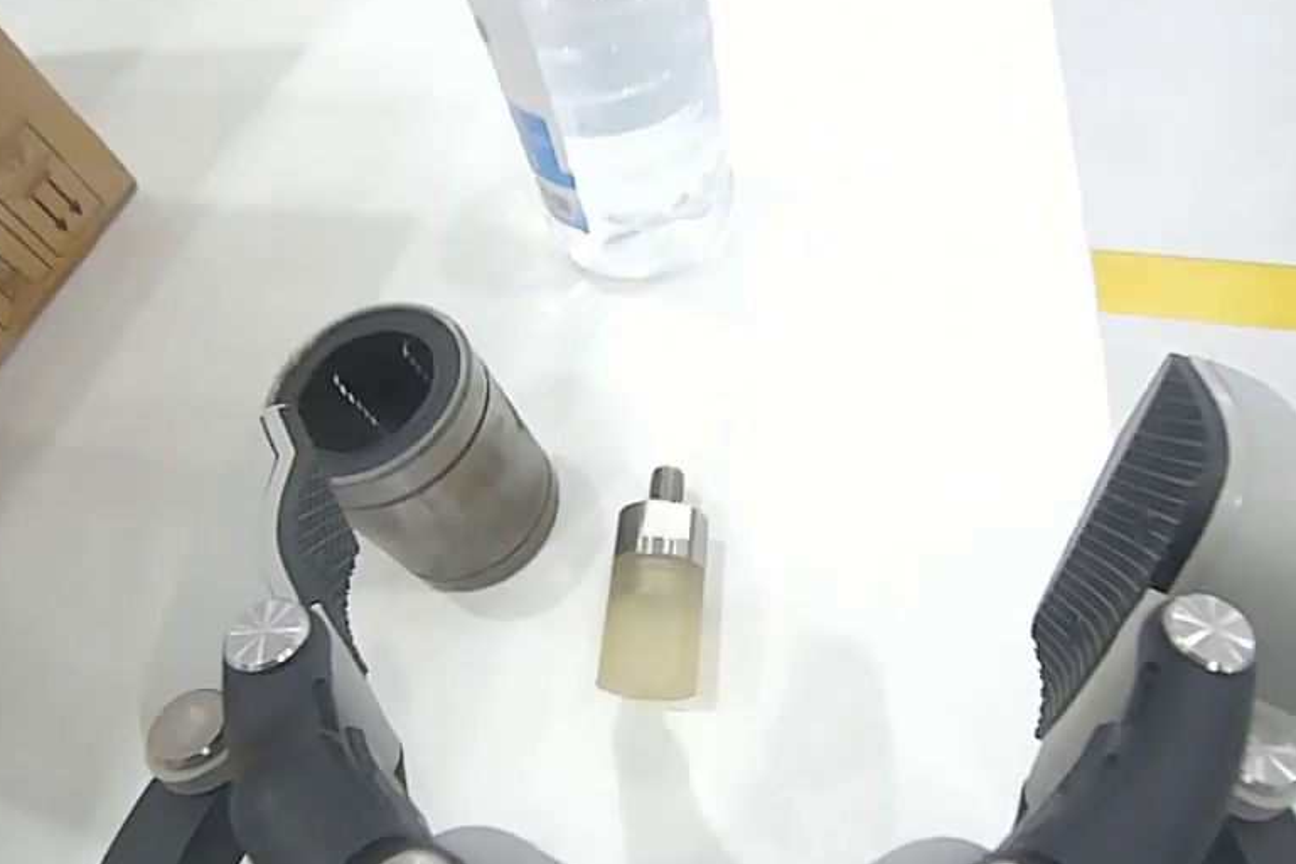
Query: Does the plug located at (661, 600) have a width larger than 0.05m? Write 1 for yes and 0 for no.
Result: 0
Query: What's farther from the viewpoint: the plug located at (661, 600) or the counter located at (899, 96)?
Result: counter
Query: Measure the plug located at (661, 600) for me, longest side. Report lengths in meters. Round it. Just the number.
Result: 0.06
